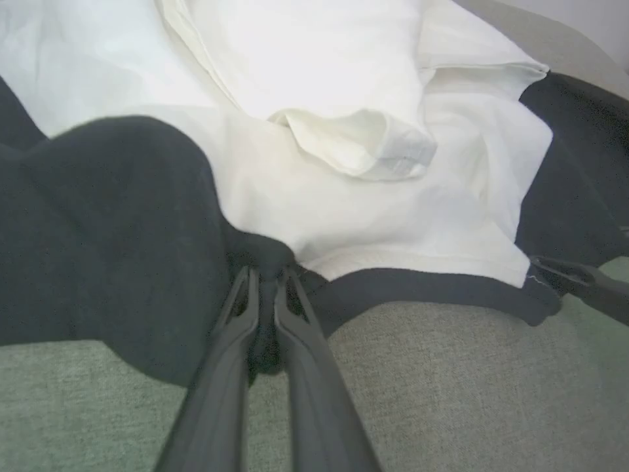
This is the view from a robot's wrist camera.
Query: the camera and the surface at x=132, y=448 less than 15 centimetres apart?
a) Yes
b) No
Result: a
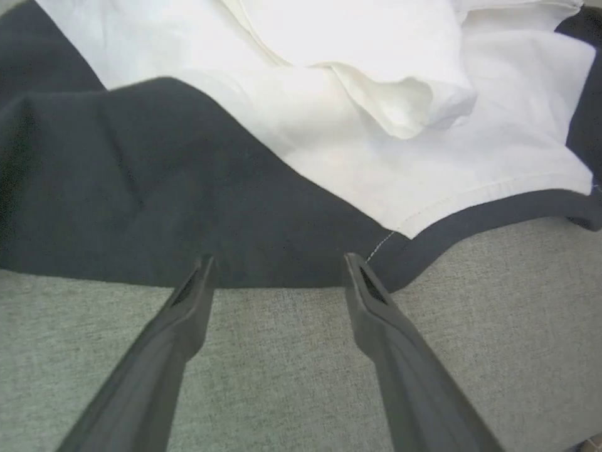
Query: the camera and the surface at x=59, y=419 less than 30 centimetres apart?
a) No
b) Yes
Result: b
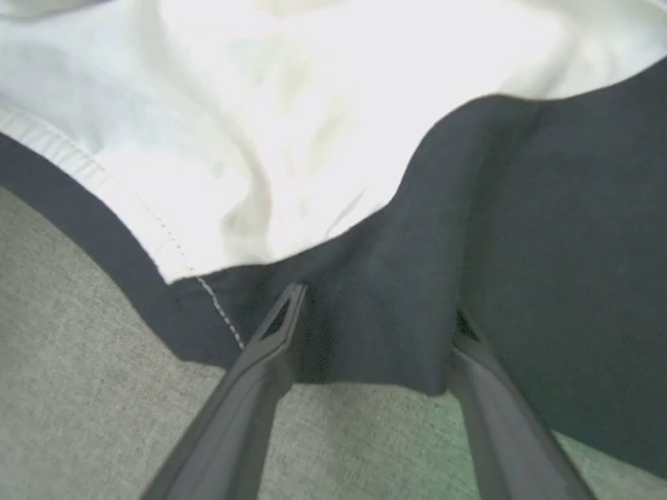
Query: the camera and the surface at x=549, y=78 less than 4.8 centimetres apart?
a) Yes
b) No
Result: b
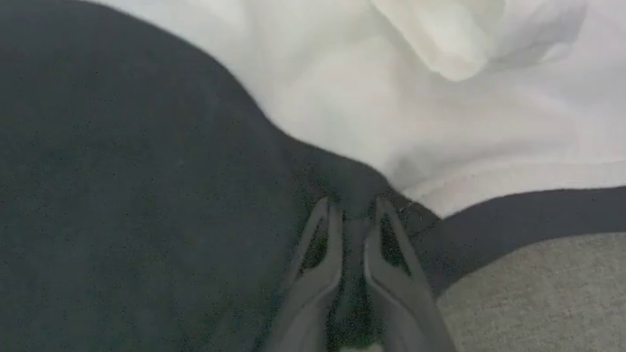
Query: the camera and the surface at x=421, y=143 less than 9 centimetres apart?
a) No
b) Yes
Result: a
